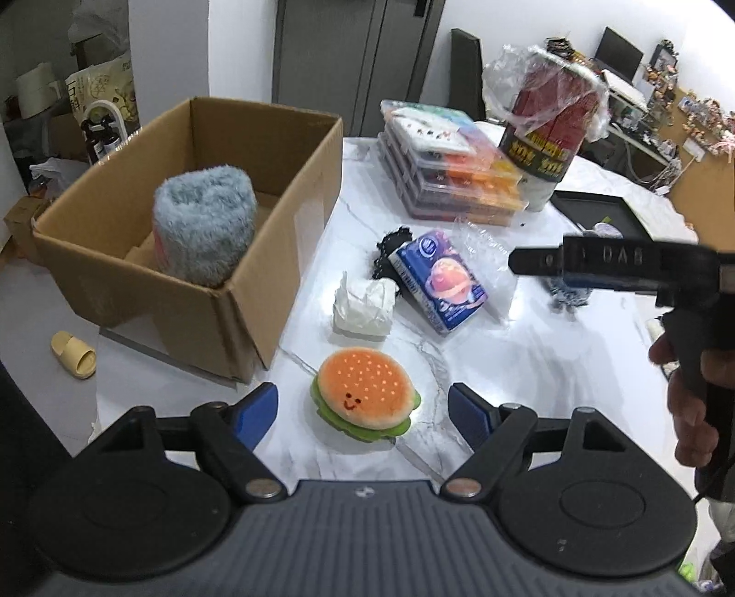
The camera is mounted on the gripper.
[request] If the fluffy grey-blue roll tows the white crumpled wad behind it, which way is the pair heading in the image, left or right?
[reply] left
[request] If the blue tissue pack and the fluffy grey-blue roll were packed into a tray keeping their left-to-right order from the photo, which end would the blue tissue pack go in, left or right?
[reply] right
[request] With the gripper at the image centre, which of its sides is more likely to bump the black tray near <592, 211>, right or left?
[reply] right
